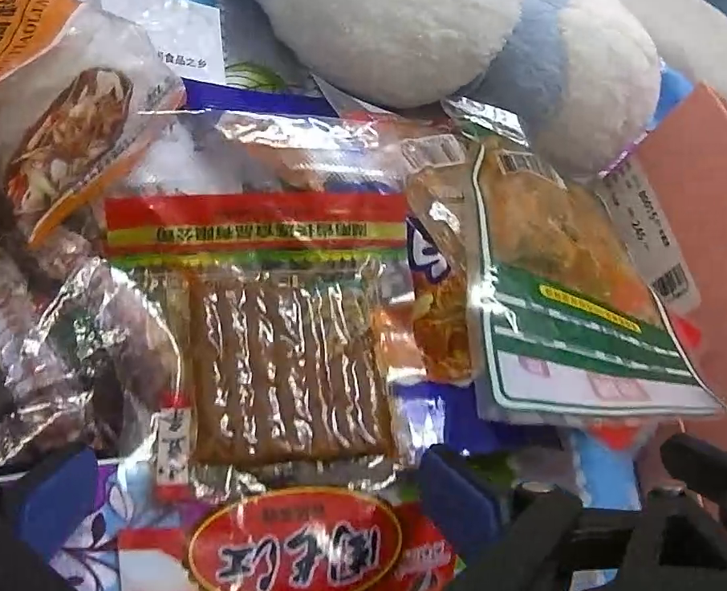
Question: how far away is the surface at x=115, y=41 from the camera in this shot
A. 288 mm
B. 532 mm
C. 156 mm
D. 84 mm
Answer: C. 156 mm

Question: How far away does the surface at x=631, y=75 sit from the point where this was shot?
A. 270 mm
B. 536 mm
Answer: A. 270 mm

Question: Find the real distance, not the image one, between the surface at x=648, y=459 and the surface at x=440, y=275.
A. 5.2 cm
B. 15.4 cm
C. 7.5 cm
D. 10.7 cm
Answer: B. 15.4 cm

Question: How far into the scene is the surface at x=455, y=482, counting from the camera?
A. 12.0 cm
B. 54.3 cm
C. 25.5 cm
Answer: A. 12.0 cm

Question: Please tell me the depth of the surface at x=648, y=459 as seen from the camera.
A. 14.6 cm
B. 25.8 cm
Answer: B. 25.8 cm

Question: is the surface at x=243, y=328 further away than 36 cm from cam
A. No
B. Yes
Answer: A. No

